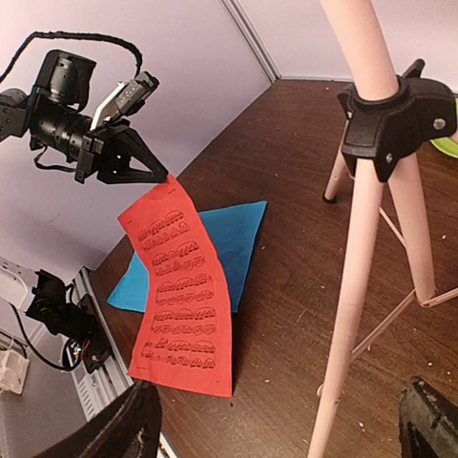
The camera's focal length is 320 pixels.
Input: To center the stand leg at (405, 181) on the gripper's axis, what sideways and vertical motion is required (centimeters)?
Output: 6.8 cm right / 4.4 cm up.
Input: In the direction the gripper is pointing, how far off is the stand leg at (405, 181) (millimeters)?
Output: 94 mm.
